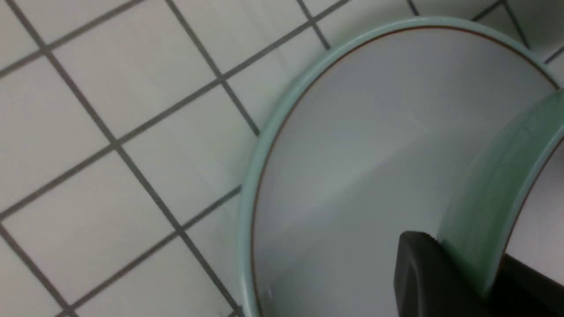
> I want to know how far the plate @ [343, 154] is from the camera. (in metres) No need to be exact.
0.16 m.
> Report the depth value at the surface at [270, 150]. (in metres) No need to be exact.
0.15 m.
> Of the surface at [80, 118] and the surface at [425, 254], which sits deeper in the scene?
The surface at [80, 118].
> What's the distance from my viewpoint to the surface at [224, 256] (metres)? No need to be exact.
0.15 m.
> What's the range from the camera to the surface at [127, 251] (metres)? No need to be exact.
0.14 m.
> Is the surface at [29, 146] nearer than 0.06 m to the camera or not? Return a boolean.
False
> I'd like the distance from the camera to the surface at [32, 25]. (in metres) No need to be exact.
0.13 m.
